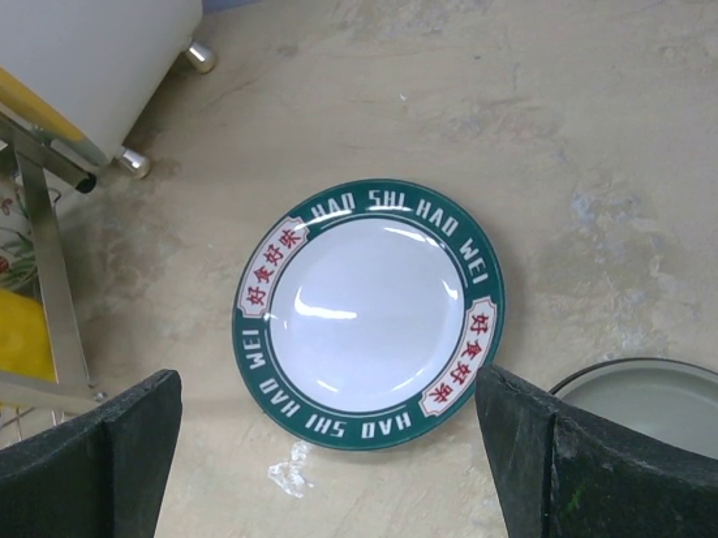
Question: Would the gripper still be short of the grey plate at pixel (682,404) after advancing 100 millimetres in the direction it points?
Answer: Nope.

Question: Which way should the end effector shift to line up with the grey plate at pixel (682,404), left or right?
Answer: Right.

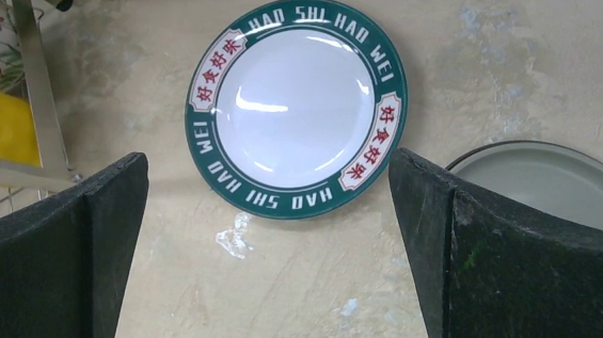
Question: Would the gripper still be short of the grey plate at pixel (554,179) after advancing 200 millimetres in the direction it points?
Answer: Nope.

Question: Which way should the end effector shift to line up with the grey plate, left or right?
Answer: Right.

